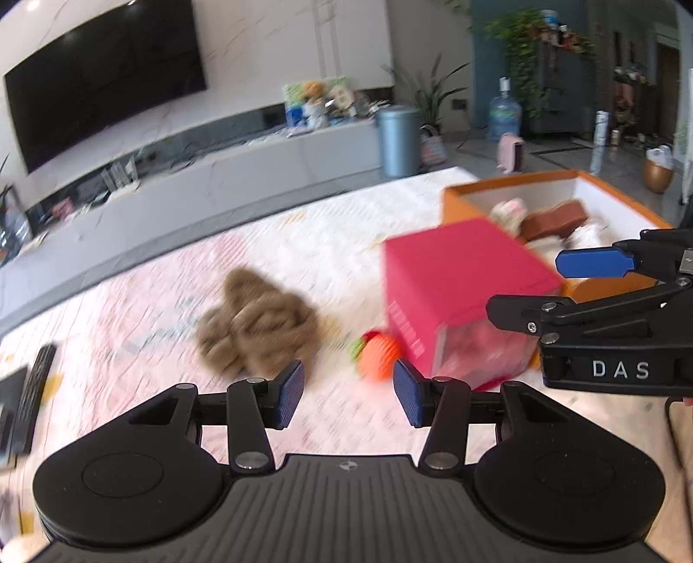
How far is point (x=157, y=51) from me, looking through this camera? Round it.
107 cm

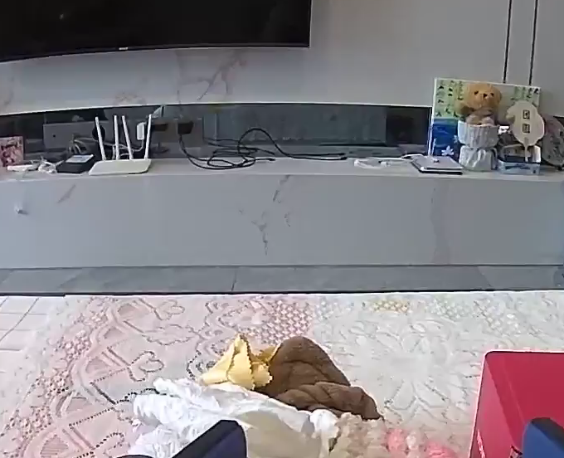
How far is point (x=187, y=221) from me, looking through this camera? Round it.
191 cm

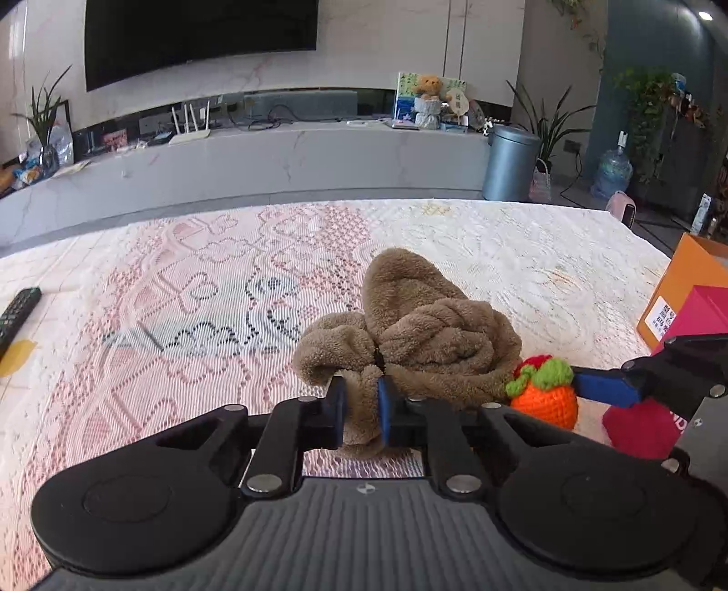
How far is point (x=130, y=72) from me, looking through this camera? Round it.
102 cm

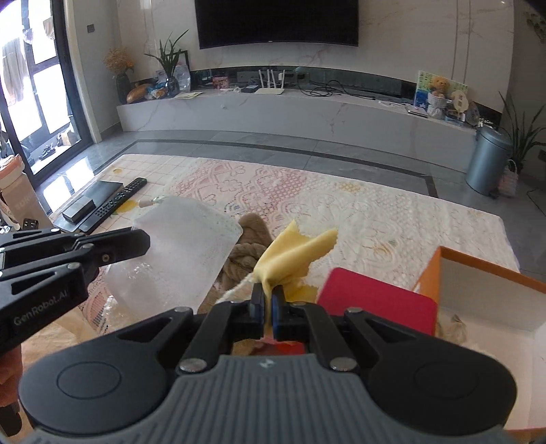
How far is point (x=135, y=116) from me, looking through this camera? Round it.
205 cm

